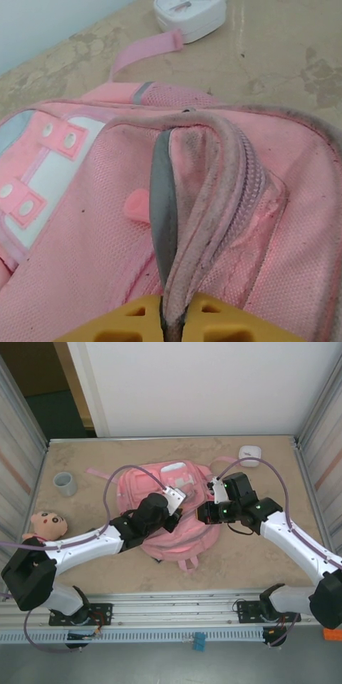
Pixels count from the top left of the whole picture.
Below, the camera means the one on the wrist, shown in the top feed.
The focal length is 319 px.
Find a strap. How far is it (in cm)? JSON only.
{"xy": [148, 50], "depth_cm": 45.6}
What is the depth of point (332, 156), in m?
0.10
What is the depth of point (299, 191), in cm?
10.0
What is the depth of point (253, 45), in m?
0.44
